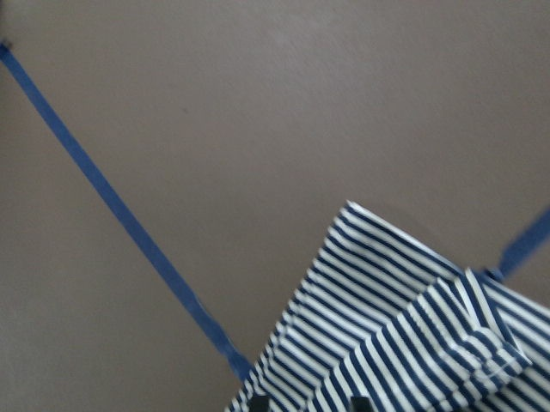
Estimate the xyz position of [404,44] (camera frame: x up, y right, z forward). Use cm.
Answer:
(9.1, 7.2, 22.4)

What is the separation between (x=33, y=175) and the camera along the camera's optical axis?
28.0cm

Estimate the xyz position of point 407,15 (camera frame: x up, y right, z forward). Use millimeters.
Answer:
(109, 75, 227)

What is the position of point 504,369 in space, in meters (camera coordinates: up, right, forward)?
(-0.075, 0.104, 0.181)

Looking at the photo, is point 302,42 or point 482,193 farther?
point 302,42

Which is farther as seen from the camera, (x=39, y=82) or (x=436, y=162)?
(x=39, y=82)

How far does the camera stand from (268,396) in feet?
0.670

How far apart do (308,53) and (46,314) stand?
0.766ft

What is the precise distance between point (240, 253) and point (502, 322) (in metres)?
0.135

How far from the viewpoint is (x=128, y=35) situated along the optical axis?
0.279m

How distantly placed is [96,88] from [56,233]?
10.4 cm

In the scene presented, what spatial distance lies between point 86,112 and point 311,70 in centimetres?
15.9

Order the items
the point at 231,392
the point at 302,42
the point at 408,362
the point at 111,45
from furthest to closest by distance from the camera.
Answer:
1. the point at 111,45
2. the point at 302,42
3. the point at 231,392
4. the point at 408,362

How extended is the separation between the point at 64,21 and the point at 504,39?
0.973 feet

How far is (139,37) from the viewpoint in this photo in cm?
27.6

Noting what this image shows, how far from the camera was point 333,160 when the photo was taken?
223 millimetres

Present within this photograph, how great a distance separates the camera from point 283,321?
0.213 m

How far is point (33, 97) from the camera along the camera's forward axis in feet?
0.961

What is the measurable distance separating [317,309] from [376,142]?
0.314 ft

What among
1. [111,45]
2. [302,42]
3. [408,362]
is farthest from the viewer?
[111,45]

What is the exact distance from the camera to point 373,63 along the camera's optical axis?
22.7cm

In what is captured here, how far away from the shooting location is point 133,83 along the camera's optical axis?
0.887 feet

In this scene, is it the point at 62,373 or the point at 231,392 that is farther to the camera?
the point at 62,373
